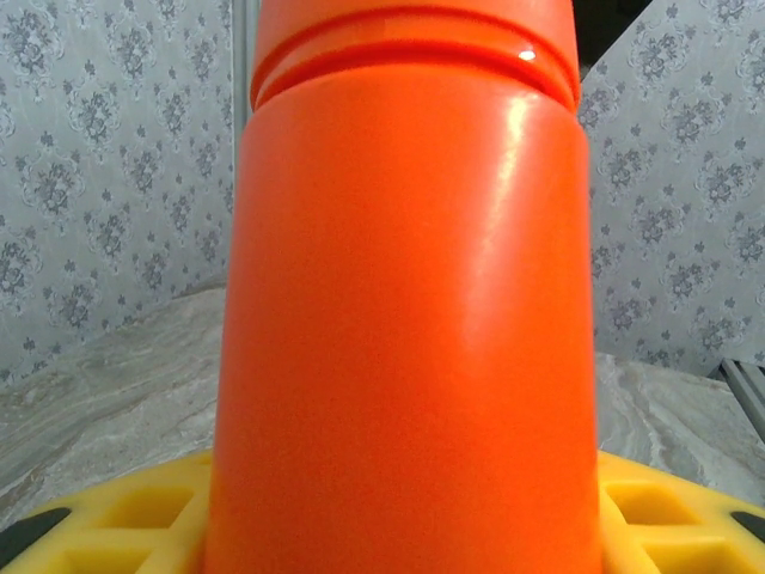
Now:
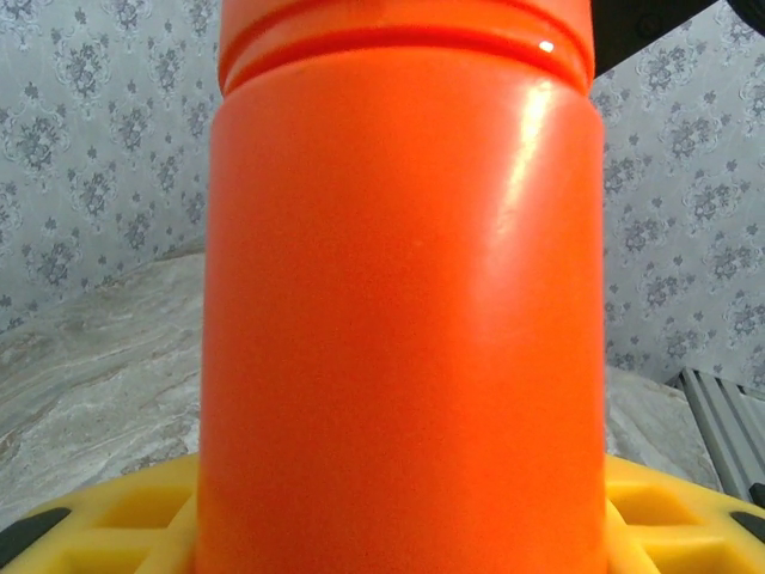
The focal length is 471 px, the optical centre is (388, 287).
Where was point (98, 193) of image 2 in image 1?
[114, 234]
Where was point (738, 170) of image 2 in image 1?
[747, 148]
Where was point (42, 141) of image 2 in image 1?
[58, 186]
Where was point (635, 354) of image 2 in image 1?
[668, 350]
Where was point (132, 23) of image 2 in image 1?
[138, 71]
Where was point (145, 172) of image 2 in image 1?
[158, 213]
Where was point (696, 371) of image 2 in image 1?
[736, 361]
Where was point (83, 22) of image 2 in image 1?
[92, 73]
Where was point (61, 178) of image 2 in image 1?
[78, 221]
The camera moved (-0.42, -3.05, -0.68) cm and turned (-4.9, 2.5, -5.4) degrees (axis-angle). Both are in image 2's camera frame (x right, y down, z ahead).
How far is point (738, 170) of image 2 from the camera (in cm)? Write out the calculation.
In image 1: (747, 148)
Lens distortion: small
Without the rotation = (747, 148) rotated by (4.9, -2.5, 5.4) degrees = (737, 142)
Shift in y = 142 - 170 = -28 px
Pixels from centre = 142 - 287 = -145 px
Depth = (focal length · move down - pixels from centre · move ahead) / shift = (471 · (-3.05) - (-145) · (-0.68)) / (-28) = (-1436.55 - 98.6) / (-28) = -1535.15 / (-28) = 54.8 cm
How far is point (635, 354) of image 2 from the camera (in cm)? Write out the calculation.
In image 1: (668, 350)
Lens distortion: small
Without the rotation = (668, 350) rotated by (4.9, -2.5, 5.4) degrees = (633, 333)
Shift in y = 333 - 354 = -21 px
Pixels from centre = 333 - 287 = 46 px
Depth = (focal length · move down - pixels from centre · move ahead) / shift = (471 · (-3.05) - 46 · (-0.68)) / (-21) = (-1436.55 - (-31.28)) / (-21) = -1405.27 / (-21) = 66.9 cm
